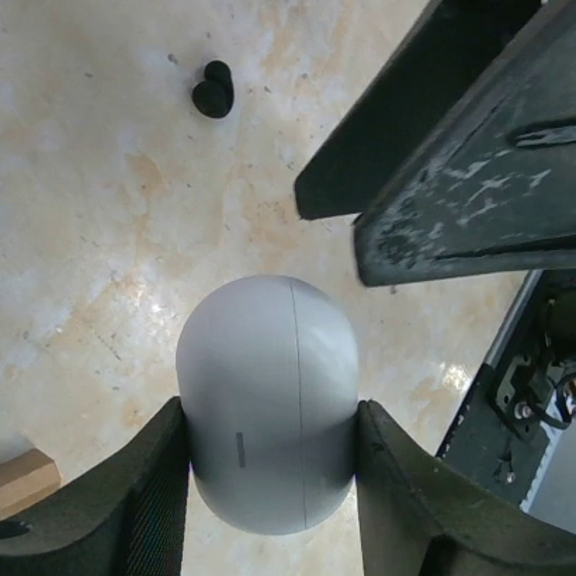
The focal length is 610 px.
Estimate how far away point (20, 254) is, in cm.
25.0
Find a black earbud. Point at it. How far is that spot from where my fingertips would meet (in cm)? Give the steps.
Where the fingertips would meet: pixel (275, 416), depth ≈ 14.9 cm
Black earbud: pixel (214, 90), depth ≈ 29.0 cm
Forward = object depth - fingertip depth = 29.0 - 14.9 = 14.1 cm
Right of the fingertips ≈ -2.9 cm
Down from the fingertips ≈ -13.7 cm
Total distance = √(forward² + right² + down²) = √(14.1² + (-2.9)² + (-13.7)²) = 19.9 cm
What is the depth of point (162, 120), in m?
0.287
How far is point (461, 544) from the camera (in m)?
0.068
